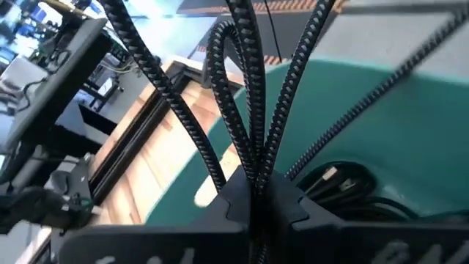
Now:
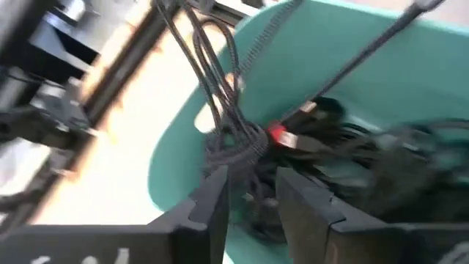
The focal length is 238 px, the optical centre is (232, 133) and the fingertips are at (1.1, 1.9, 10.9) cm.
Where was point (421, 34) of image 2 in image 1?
[424, 89]
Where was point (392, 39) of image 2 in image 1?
[389, 93]
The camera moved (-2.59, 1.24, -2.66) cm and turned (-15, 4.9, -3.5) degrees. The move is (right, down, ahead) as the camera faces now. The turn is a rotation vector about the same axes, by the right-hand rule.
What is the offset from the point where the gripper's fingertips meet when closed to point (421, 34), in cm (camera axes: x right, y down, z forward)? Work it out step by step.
Match in image 1: (424, 89)
Lens distortion: small, but the shift is too small to rely on once the turn is undone
Estimated depth ~ 12.7 cm
Right of the camera = (x - centre x) * depth / focal length = (421 - 232) * 12.7 / 238 = 10.1 cm
Down from the camera = (y - centre y) * depth / focal length = (34 - 133) * 12.7 / 238 = -5.3 cm
From the fingertips = (right, down, depth) - fingertips = (10.1, -5.3, 12.7) - (1.1, 1.9, 10.9) = (9.0, -7.2, 1.8) cm
Would closing now pinch that exact spot? no
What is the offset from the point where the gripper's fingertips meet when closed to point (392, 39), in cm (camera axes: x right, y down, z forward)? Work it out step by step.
Match in image 1: (389, 93)
Lens distortion: small
Without the rotation = (389, 93) rotated by (15, -4.9, 3.5) degrees = (376, 38)
Parallax in x = 376 - 392 = -16 px
Pixels from centre = 376 - 232 = 144 px
Depth = (focal length * move right - pixels from centre * move ahead) / parallax = (238 * (-2.59) - 144 * (-2.66)) / (-16) = (-616.42 - (-383.04)) / (-16) = -233.38 / (-16) = 14.6 cm
Right of the camera ~ 9.9 cm
Down from the camera ~ -5.9 cm
From the fingertips = (right, down, depth) - fingertips = (9.9, -5.9, 14.6) - (1.1, 1.9, 10.9) = (8.8, -7.8, 3.7) cm
Would closing now pinch that exact spot? no
